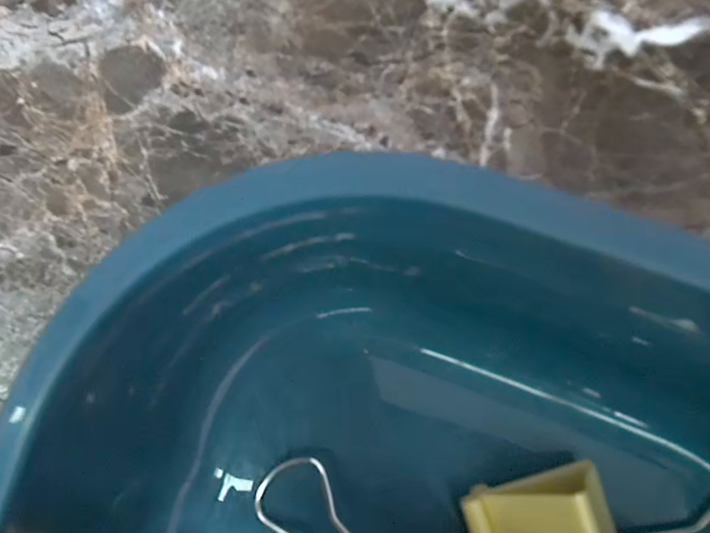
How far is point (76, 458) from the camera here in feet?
0.27

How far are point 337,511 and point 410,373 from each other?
33 mm

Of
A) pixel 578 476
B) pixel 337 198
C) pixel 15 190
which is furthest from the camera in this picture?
pixel 15 190

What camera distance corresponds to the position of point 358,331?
0.447 ft

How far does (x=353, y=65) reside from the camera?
149 millimetres

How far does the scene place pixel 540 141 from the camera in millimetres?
148

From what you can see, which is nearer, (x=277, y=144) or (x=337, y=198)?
(x=337, y=198)

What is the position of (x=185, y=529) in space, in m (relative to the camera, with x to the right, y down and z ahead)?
(-0.038, 0.055, 0.128)

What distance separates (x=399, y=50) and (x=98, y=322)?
0.10 meters

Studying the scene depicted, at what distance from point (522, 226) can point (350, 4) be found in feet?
0.31

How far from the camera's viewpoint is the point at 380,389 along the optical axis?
13.6 cm

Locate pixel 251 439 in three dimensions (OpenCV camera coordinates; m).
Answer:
(-0.024, 0.037, 0.133)

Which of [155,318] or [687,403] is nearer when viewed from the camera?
[155,318]

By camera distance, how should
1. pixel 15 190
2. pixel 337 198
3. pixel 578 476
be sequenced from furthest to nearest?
pixel 15 190, pixel 578 476, pixel 337 198

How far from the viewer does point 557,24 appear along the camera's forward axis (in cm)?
15.2

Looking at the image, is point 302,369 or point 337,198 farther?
point 302,369

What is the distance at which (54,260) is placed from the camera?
0.14 m

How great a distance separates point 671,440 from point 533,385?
0.03 m

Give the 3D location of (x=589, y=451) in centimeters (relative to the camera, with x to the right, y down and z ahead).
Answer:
(4.9, 3.7, 13.6)

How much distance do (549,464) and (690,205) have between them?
64mm

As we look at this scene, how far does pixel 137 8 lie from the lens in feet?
0.49

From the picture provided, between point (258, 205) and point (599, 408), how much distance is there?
0.09 m

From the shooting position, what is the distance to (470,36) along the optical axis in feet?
0.49
